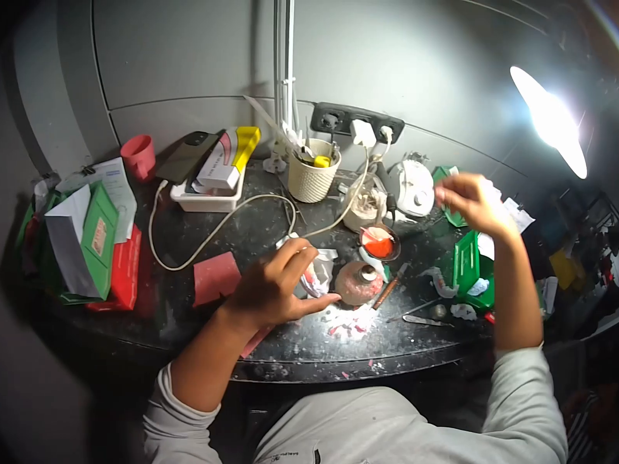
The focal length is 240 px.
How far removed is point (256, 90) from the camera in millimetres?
427

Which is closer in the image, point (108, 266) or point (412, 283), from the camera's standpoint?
point (108, 266)

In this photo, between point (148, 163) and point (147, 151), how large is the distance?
0.090ft

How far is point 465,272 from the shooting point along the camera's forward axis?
0.449 m

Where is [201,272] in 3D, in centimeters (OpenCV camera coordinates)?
(-19.0, 7.0, 38.6)

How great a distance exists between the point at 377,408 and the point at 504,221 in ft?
1.195

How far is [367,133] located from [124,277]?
558 mm

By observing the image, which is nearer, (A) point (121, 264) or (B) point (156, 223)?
(A) point (121, 264)

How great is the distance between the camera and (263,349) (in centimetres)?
34.1

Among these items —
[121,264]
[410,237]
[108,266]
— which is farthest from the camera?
[410,237]

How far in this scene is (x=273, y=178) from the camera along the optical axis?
1.751 feet

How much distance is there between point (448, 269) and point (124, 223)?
0.674 meters

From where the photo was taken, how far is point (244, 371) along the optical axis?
31.6 centimetres

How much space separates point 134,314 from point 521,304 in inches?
25.48

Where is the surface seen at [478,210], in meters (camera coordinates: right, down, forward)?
(0.242, -0.034, 0.278)

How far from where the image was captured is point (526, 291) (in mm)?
248

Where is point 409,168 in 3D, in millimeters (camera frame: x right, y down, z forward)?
(247, -162, 541)

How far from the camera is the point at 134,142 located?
15.49 inches

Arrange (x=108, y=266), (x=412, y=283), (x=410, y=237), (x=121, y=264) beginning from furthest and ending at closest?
(x=410, y=237) → (x=412, y=283) → (x=121, y=264) → (x=108, y=266)

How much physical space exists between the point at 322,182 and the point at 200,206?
249mm

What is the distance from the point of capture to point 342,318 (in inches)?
15.37

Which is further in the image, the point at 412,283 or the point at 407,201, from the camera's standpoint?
the point at 407,201

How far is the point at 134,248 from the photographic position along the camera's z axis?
367mm
